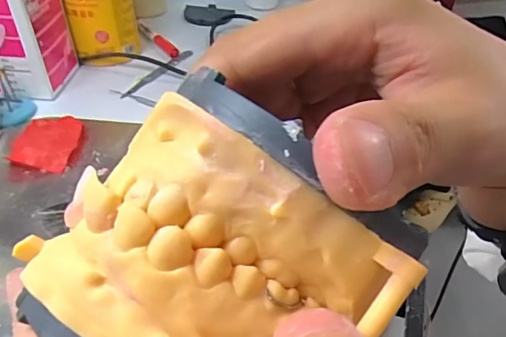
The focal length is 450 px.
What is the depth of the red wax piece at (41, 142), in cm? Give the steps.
Edges: (11, 145), (80, 144)
True size ≈ 6.2 cm
Apparent size = √((80 − 11)² + (145 − 144)²) = 69 px
Depth = focal length × true size / apparent size = 450 × 6.2 / 69 = 40.4 cm
